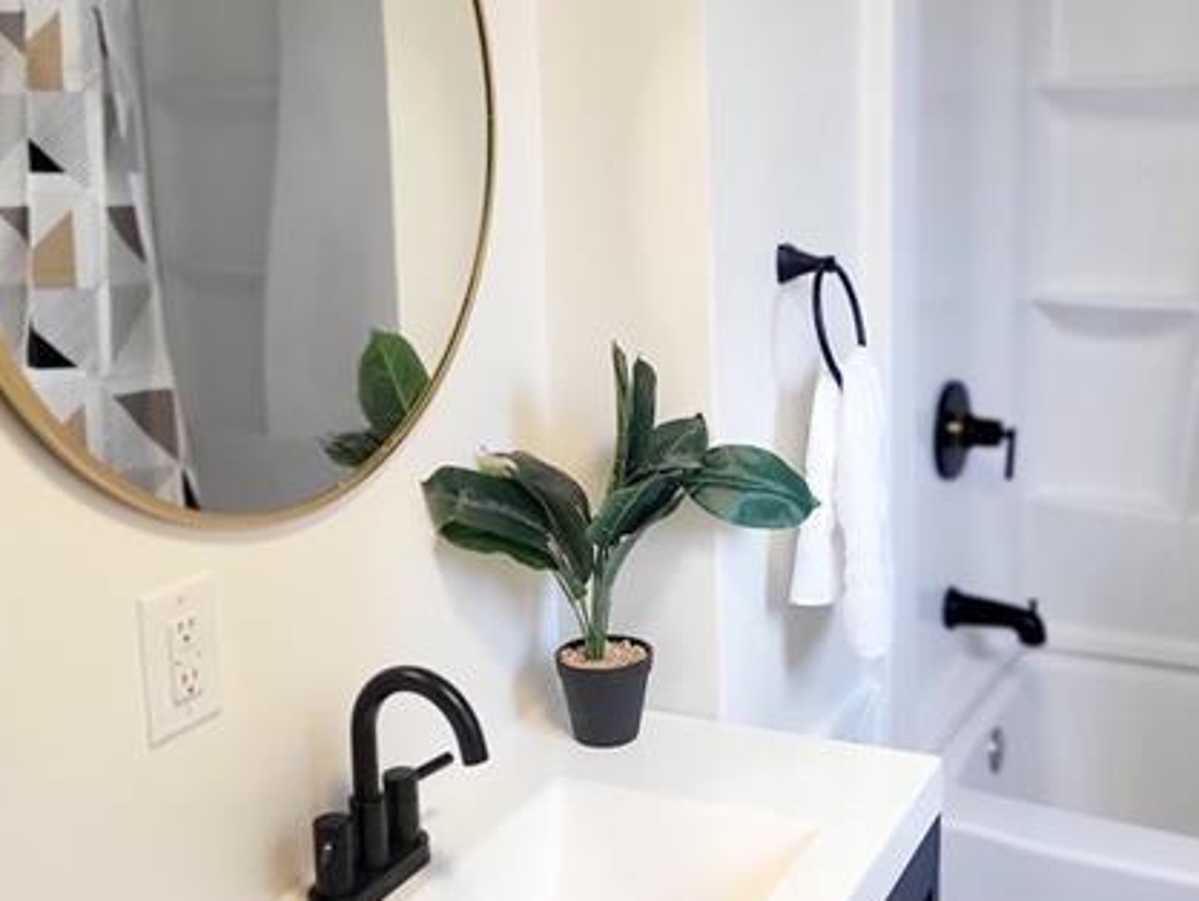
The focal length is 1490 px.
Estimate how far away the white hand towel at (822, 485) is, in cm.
184.0
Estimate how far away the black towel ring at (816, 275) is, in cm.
187.1
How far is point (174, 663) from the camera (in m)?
1.235
